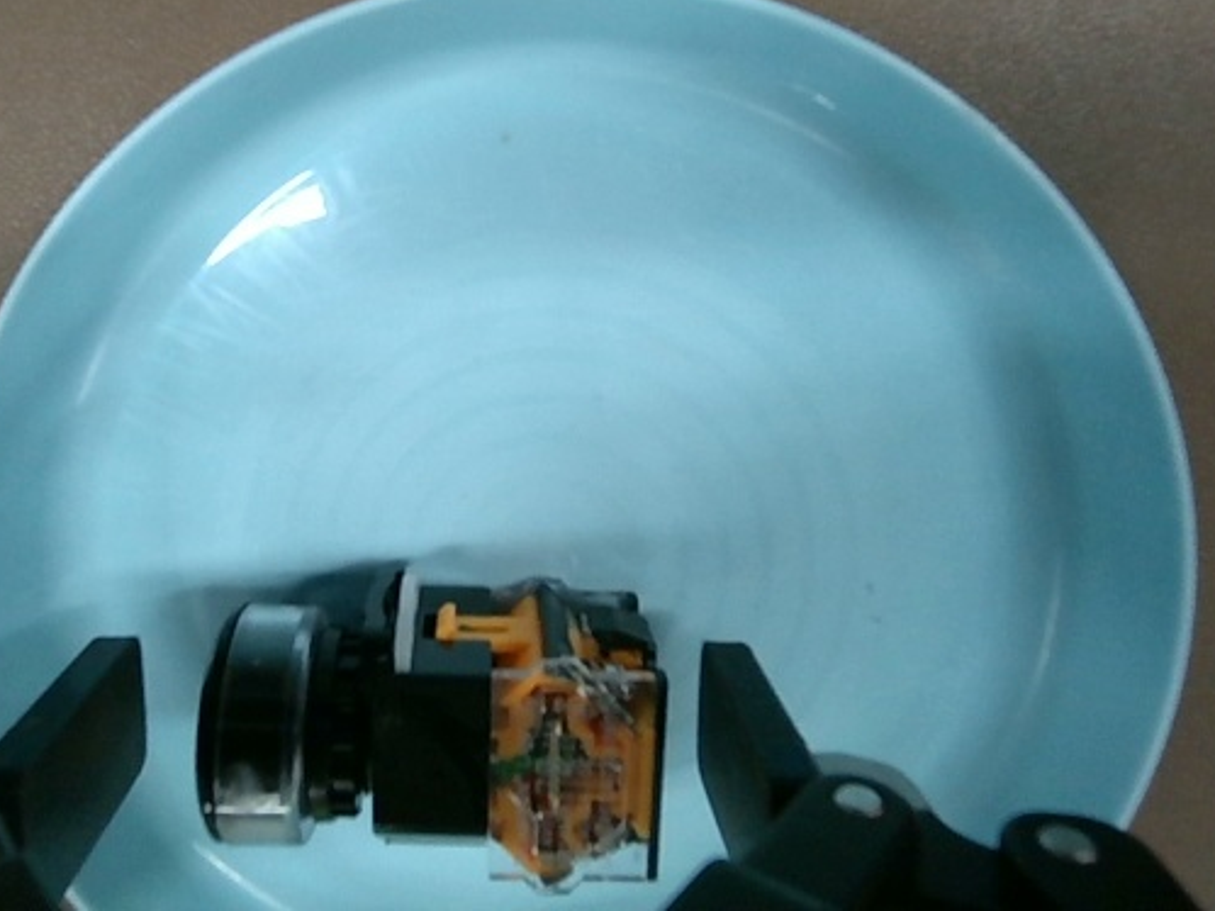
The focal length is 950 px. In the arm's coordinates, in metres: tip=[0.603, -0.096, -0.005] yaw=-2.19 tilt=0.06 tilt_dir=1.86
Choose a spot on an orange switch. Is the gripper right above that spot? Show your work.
Orange switch: pixel (522, 741)
Where the gripper would land: (421, 693)
Gap right in the image ≈ 0.018 m
Gap up in the image ≈ 0.008 m, after correcting for the viewing angle (in raw pixels, the point is below the landing spot)
Image right, in the arm's axes = (cos(yaw), sin(yaw)) = (cos(-2.19), sin(-2.19)) = (-0.580, -0.814)
Image up, in the arm's axes = (-sin(yaw), cos(yaw)) = (0.814, -0.580)
Move = gap right × image right + gap up × image up = 0.018 × (-0.580, -0.814) + 0.008 × (0.814, -0.580) = (-0.004, -0.019) m
Goal = tip + move = (0.603, -0.096) + (-0.004, -0.019) = (0.599, -0.115) m
Length of the move = √((-0.004)² + (-0.019)²) = 0.019 m
Lined up (within 0.02 m)? 0.019 < 0.02, so yes
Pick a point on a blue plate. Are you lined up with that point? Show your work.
Blue plate: pixel (668, 303)
Where the gripper would land: (421, 693)
Gap right in the image ≈ 0.042 m
Gap up in the image ≈ 0.068 m
Image right, in the arm's axes = (cos(yaw), sin(yaw)) = (cos(-2.19), sin(-2.19)) = (-0.580, -0.814)
Image up, in the arm's axes = (-sin(yaw), cos(yaw)) = (0.814, -0.580)
Move = gap right × image right + gap up × image up = 0.042 × (-0.580, -0.814) + 0.068 × (0.814, -0.580) = (0.031, -0.074) m
Goal = tip + move = (0.603, -0.096) + (0.031, -0.074) = (0.634, -0.170) m
Length of the move = √(0.031² + (-0.074)²) = 0.080 m
Lined up (within 0.02 m)? 0.080 ≥ 0.02, so no
